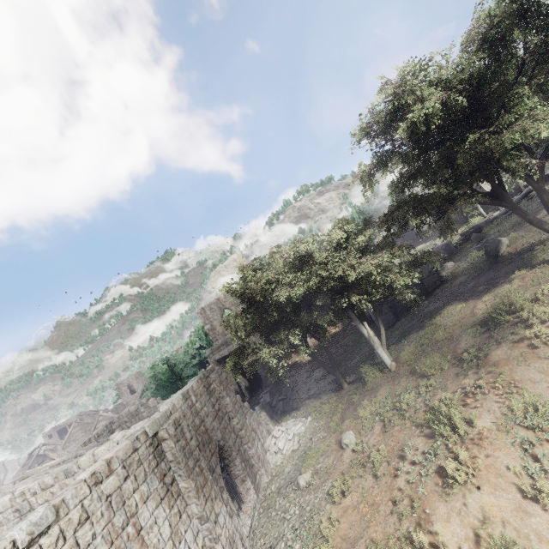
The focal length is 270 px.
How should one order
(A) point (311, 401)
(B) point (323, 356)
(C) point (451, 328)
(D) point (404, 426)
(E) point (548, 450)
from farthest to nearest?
(B) point (323, 356), (A) point (311, 401), (C) point (451, 328), (D) point (404, 426), (E) point (548, 450)

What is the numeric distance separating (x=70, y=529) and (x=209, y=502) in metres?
4.86

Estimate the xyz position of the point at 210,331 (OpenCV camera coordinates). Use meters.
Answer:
(-7.14, 6.37, 30.66)

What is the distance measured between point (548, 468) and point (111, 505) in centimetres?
1103

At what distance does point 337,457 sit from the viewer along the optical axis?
11742 millimetres

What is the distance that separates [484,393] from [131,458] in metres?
11.3

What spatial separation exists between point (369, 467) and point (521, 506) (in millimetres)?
4268

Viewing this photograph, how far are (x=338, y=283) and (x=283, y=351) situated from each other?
4.90 meters

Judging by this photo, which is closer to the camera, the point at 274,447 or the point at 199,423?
the point at 199,423

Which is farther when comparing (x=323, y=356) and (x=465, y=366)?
(x=323, y=356)

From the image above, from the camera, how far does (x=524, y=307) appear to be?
11.1 meters

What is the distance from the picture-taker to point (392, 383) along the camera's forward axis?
13.4 meters

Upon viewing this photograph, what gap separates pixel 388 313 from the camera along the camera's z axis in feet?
72.9

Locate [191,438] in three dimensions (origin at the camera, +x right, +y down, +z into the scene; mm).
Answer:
(-3096, 6143, 10266)

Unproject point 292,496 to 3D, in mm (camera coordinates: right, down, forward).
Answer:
(731, 9220, 11414)

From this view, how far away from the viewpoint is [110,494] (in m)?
6.82

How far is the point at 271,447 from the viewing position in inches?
632

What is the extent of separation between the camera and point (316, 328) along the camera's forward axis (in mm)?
16734

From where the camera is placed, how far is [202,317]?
30.8 m

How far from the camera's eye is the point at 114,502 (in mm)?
6824

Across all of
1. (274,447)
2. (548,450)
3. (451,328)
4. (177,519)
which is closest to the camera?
(548,450)

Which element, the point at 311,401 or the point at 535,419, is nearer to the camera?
the point at 535,419

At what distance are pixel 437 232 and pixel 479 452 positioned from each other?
1585 inches
